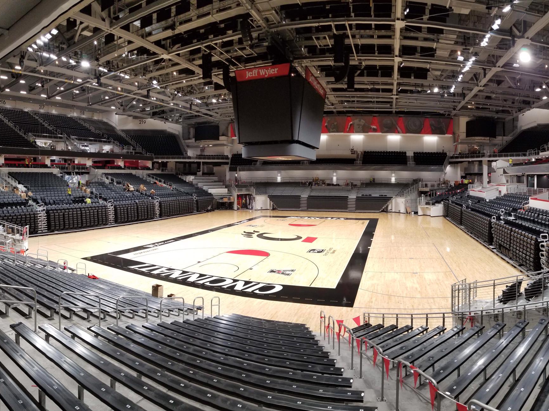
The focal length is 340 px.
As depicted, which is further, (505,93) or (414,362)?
(505,93)

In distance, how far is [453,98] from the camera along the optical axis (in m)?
23.1

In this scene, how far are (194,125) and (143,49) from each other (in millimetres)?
24952

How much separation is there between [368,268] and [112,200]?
2123 centimetres

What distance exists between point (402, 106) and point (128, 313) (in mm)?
26501

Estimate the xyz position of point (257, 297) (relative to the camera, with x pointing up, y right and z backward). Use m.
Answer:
(-2.76, -0.45, -10.26)

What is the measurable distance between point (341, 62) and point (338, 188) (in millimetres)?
24430

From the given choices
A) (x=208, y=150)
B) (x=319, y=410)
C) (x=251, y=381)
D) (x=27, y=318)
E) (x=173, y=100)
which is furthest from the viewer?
(x=208, y=150)

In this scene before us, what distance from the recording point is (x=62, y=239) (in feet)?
66.5

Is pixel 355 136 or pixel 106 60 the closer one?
pixel 106 60

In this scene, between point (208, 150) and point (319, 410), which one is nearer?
point (319, 410)

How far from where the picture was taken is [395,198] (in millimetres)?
32336

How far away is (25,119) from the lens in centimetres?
3080

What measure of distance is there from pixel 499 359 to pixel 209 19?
1330 cm

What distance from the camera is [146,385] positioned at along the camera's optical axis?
3.28 m

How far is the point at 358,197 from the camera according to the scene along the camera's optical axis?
33.9 m

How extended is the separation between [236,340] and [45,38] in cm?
1604

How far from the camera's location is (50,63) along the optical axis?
1831 centimetres

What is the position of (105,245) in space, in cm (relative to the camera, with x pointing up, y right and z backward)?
(-202, -840, -1844)

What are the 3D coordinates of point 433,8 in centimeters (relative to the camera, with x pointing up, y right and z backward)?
(759, 614, -1221)

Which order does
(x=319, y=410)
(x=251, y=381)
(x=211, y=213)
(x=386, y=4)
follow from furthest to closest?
(x=211, y=213), (x=386, y=4), (x=251, y=381), (x=319, y=410)

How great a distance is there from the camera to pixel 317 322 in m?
8.37

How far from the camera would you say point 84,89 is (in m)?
27.9
